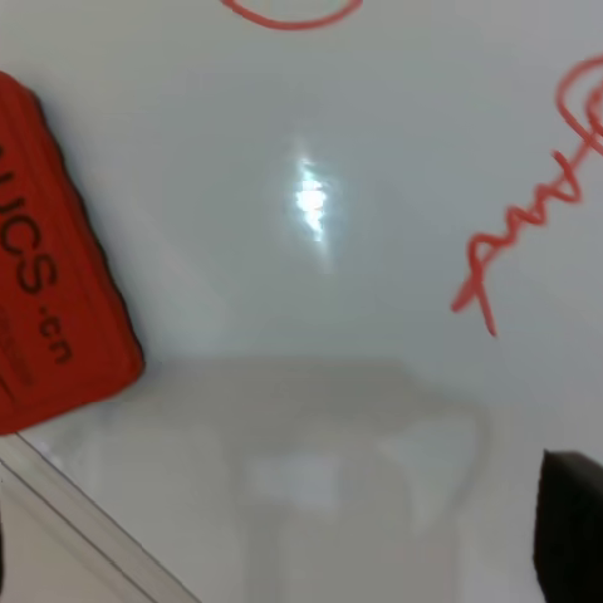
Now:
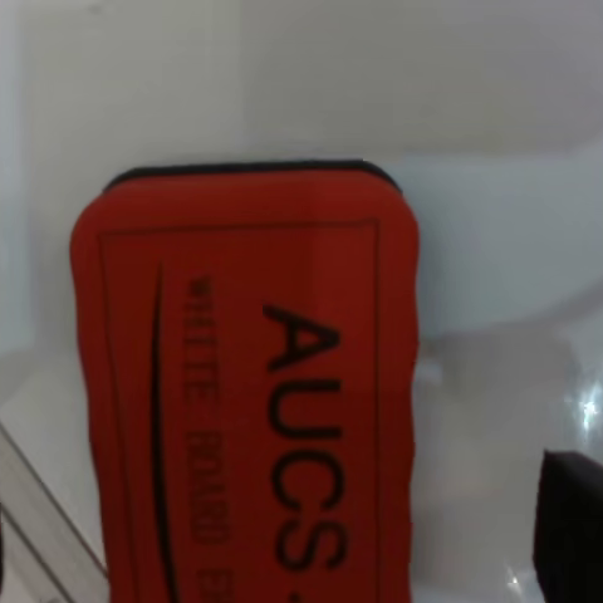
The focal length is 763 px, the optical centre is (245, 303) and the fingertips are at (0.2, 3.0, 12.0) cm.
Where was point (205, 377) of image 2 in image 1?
out of view
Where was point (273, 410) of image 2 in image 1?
out of view
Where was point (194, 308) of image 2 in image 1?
out of view
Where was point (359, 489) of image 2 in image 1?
[48, 230]
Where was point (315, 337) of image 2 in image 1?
out of view
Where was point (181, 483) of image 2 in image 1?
out of view
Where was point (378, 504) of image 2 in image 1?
[62, 235]
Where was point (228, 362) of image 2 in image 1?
out of view
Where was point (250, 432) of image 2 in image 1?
out of view
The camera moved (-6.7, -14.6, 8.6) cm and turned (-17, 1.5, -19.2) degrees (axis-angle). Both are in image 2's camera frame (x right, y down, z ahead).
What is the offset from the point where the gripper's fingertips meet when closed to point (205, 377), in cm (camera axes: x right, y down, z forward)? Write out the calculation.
In image 1: out of view, so can't triangulate
Estimated depth ≈ 13.2 cm
Right of the camera = (x − centre x) × depth ÷ focal length = (205 − 245) × 13.2 ÷ 763 = -0.7 cm
Down from the camera = (y − centre y) × depth ÷ focal length = (377 − 303) × 13.2 ÷ 763 = 1.3 cm
Offset = (right, down, depth) − fingertips = (-0.7, 1.3, 13.2) − (0.2, 3.0, 12.0) = (-0.9, -1.7, 1.2) cm
Between the fingers? no
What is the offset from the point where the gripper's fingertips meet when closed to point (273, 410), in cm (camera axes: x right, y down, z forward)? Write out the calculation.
In image 1: out of view, so can't triangulate
Estimated depth ≈ 13.3 cm
Right of the camera = (x − centre x) × depth ÷ focal length = (273 − 245) × 13.3 ÷ 763 = 0.5 cm
Down from the camera = (y − centre y) × depth ÷ focal length = (410 − 303) × 13.3 ÷ 763 = 1.9 cm
Offset = (right, down, depth) − fingertips = (0.5, 1.9, 13.3) − (0.2, 3.0, 12.0) = (0.3, -1.1, 1.3) cm
Between the fingers? no
